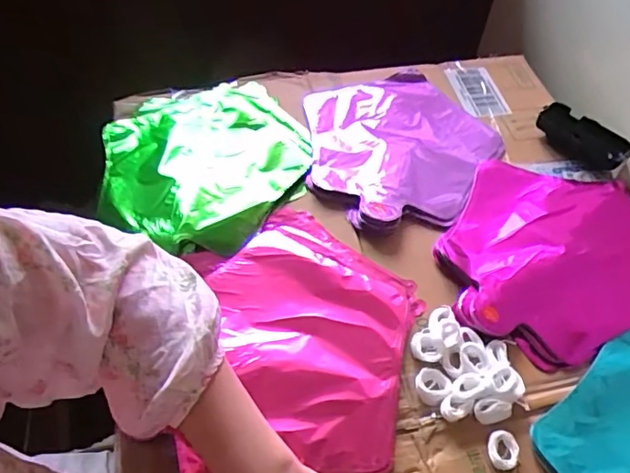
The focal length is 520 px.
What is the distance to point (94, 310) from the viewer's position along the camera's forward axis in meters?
0.34

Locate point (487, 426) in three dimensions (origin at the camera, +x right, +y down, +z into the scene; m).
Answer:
(0.147, 0.162, 0.447)

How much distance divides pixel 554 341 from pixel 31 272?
0.45 m

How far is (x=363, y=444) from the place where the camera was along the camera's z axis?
0.43 m

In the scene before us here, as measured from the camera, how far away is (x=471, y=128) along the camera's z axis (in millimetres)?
663

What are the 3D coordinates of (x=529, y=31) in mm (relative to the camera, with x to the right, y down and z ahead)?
(457, -435, 1116)

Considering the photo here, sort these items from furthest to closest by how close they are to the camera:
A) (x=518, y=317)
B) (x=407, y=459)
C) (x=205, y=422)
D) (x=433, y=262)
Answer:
(x=433, y=262), (x=518, y=317), (x=407, y=459), (x=205, y=422)

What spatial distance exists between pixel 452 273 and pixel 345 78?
0.34 m

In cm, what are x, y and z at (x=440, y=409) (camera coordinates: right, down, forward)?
(10.8, 14.8, 45.1)

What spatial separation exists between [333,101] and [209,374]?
0.44m

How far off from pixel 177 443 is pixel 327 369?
13.7 cm

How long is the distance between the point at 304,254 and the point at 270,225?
5.5cm

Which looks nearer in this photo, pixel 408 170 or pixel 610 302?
pixel 610 302

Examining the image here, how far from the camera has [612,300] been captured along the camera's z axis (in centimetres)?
52.4

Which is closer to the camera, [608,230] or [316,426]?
[316,426]

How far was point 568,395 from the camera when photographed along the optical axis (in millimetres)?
463

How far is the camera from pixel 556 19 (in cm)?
107.0

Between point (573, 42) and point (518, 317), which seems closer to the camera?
point (518, 317)

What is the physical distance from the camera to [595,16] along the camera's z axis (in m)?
1.04

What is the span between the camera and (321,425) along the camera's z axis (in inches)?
17.02

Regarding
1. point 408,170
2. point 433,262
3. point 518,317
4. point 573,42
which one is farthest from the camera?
point 573,42

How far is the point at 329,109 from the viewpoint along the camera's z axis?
0.68m

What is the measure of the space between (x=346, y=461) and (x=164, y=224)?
28.8 centimetres
